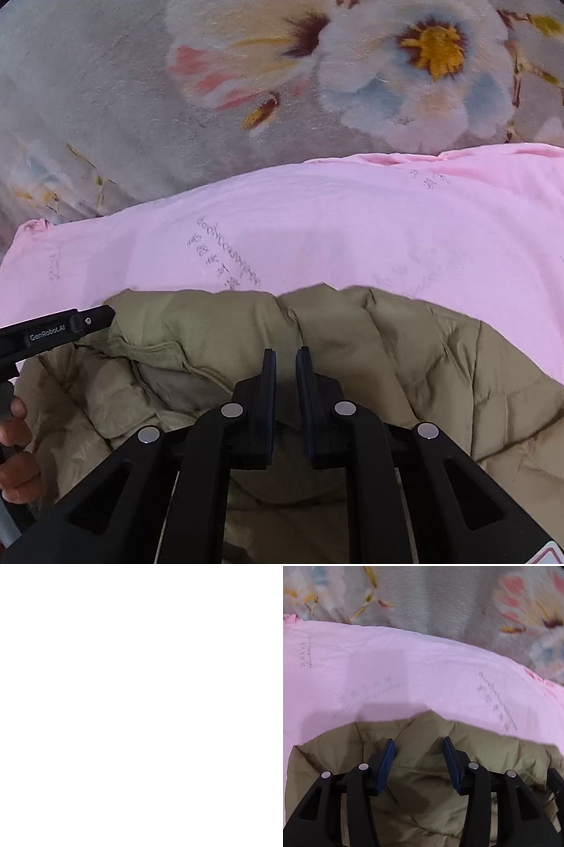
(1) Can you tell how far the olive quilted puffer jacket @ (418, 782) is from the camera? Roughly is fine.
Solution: 4 in
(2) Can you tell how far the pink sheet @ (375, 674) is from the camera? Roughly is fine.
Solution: 6 in
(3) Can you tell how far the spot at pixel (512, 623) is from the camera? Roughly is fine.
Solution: 7 in
